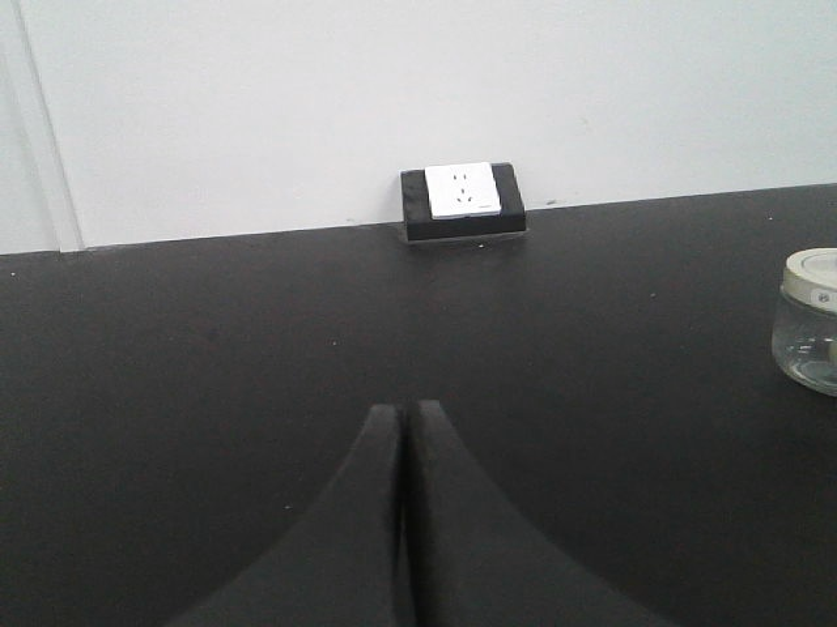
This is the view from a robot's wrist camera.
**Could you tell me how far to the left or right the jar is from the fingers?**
257 mm to the right, more or less.

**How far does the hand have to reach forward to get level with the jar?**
About 269 mm along the axis.

